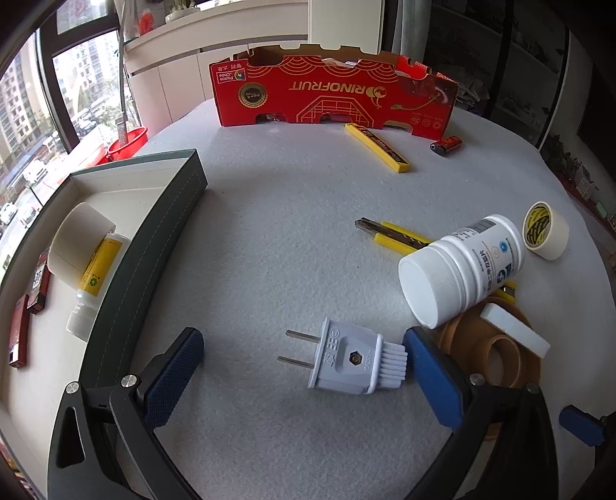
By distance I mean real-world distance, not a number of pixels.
What's the as-the-crow-flies distance from point <210, 410> to point <193, 317>? Reply in plain English.
The distance is about 5.1 centimetres.
Tell me the distance from the viewpoint to point <210, 410>. Reply in plain English.
The camera is 9.1 centimetres from point <210, 410>.
Guess how far point <298, 361> is from the lens. Reply in plain English.
About 10.6 centimetres.
What is the depth value of point <245, 74>? Reply in plain English.
Roughly 19.4 centimetres.
Identify the one closer to the camera: point <262, 145> or point <186, 312>. Reply in plain English.
Point <186, 312> is nearer the lens.
Please report the distance between the lens and point <290, 73>. Reply in plain English.
19.4 centimetres, roughly.
Straight-line distance, point <290, 73> to point <186, 312>? Reply in plain English.
Looks like 24.9 centimetres.
